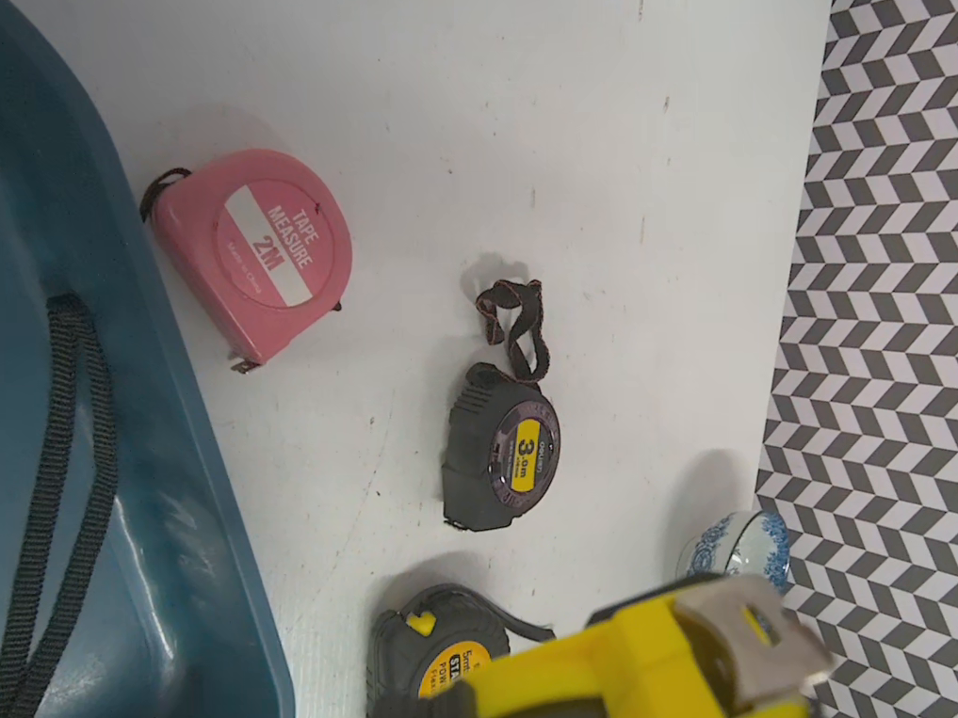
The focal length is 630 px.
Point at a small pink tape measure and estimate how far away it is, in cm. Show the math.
Position in the image: (246, 220)
Edge pixels: (188, 283), (332, 196)
Apparent span = √((332 − 188)² + (283 − 196)²) = 168 px
Real span ≈ 6.1 cm
Depth = focal length × real span ÷ apparent span = 630 × 6.1 ÷ 168 = 22.9 cm
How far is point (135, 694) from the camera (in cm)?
23.4
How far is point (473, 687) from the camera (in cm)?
8.4
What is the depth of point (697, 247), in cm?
50.8
